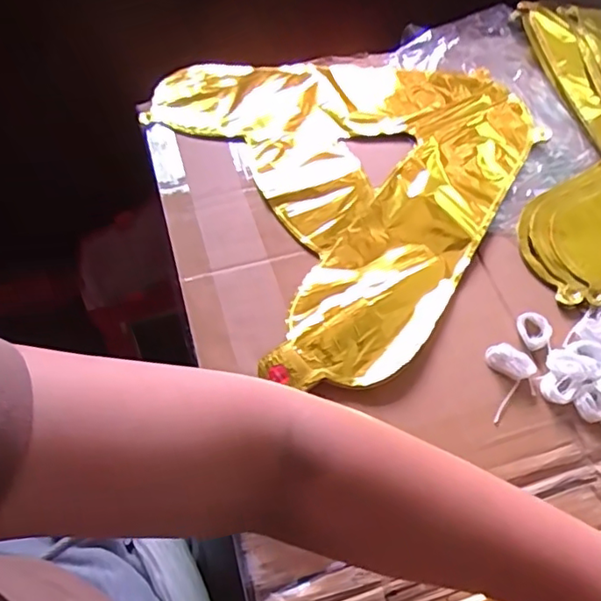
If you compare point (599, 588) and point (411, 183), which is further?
point (411, 183)

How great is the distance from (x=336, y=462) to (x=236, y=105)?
0.465m

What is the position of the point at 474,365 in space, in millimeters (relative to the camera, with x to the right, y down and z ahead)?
(135, 51, 464)

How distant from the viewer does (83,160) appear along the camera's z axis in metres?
0.876

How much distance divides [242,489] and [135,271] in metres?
0.991

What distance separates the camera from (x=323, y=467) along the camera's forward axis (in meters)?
0.282

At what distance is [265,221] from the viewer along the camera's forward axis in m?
0.544

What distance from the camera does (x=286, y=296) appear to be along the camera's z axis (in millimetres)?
489

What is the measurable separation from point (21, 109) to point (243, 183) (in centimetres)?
47.0

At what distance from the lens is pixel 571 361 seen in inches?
17.69

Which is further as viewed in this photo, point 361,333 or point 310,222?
point 310,222

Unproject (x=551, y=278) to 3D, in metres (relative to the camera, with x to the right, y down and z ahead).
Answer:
(0.213, -0.019, 0.506)

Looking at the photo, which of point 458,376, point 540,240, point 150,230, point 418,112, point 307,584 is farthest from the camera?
point 150,230

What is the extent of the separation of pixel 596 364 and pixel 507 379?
0.220 feet

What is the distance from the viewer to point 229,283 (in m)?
0.508

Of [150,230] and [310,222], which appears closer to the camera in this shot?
[310,222]

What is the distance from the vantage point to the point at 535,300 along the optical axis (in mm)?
502

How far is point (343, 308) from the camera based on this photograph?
49.1 centimetres

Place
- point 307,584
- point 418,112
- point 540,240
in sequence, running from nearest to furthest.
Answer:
1. point 307,584
2. point 540,240
3. point 418,112

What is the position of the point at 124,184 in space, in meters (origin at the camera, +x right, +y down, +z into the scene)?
(-0.265, -0.175, 0.902)

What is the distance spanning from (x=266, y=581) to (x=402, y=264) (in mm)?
269

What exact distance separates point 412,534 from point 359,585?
0.124m

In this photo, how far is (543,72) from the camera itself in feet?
2.158
